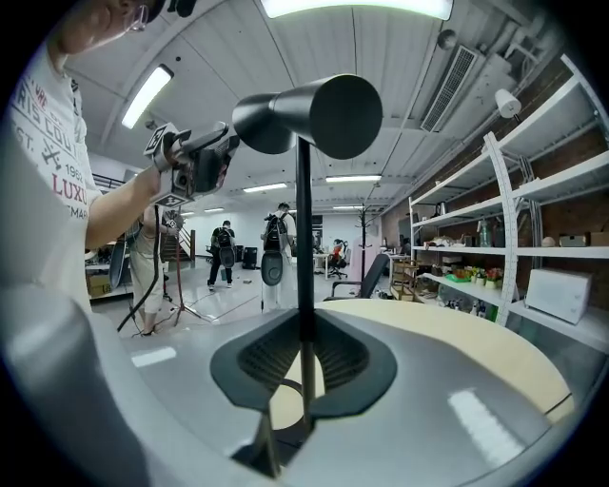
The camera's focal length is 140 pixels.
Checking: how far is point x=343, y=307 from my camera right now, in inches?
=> It's 26.7 inches away.
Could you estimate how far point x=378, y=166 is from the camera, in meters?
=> The depth is 2.976 meters.
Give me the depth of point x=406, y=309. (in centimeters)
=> Around 59.0 centimeters.
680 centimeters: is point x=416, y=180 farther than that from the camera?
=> No
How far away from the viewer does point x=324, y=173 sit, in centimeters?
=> It's about 350.6 centimeters away.
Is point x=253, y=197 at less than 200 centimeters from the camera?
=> No
